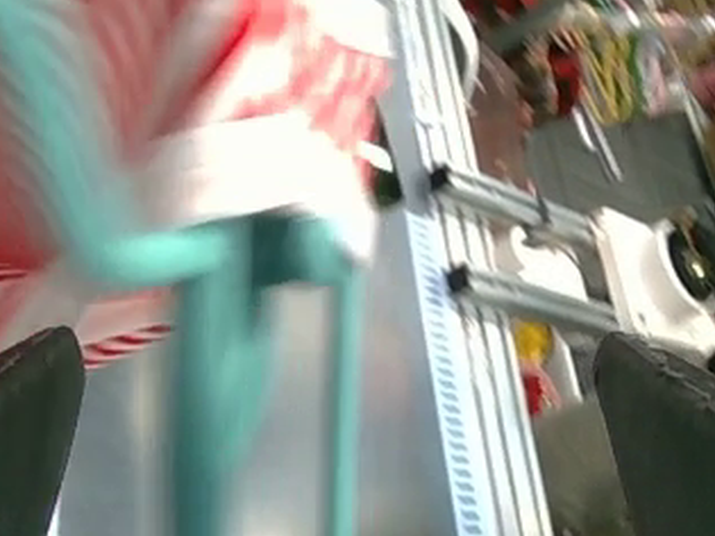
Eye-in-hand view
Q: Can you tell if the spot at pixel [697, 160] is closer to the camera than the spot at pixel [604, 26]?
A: No.
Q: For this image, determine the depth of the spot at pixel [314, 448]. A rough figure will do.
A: 0.65 meters.
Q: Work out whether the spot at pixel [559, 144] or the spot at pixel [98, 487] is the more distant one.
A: The spot at pixel [559, 144].
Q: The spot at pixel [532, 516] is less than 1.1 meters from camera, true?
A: Yes.
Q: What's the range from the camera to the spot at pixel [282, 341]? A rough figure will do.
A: 0.67 meters.
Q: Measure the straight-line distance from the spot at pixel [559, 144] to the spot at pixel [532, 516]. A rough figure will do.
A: 2.24 meters.
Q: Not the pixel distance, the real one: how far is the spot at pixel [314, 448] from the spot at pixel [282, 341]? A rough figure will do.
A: 0.08 meters.
